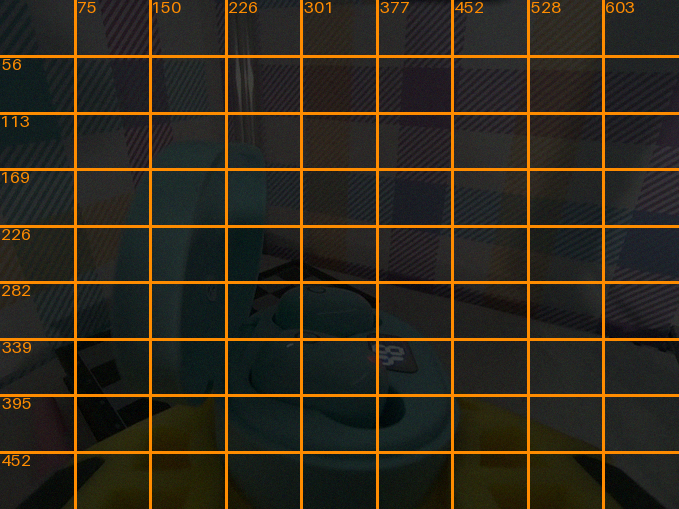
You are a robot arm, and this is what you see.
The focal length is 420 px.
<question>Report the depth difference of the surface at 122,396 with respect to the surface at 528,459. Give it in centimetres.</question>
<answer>35 cm.</answer>
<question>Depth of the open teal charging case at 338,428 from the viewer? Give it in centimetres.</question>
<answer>5 cm.</answer>
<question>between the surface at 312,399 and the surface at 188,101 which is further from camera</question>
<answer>The surface at 188,101.</answer>
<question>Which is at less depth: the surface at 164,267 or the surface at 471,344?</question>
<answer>The surface at 164,267.</answer>
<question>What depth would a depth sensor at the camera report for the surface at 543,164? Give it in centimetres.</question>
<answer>61 cm.</answer>
